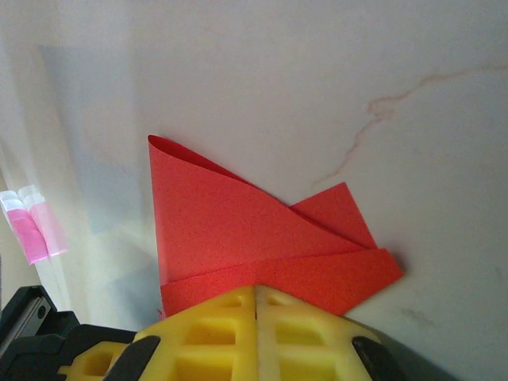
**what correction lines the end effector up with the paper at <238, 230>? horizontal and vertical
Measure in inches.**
left by 0.2, then up by 0.9

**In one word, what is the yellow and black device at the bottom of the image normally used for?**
Gripping

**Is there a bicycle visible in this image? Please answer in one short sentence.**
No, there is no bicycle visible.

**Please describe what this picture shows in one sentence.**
A yellow and black gripper is positioned at a folded red sheet lying on a pale surface with a faint reddish-brown vein, with a pink and white item at the left edge.

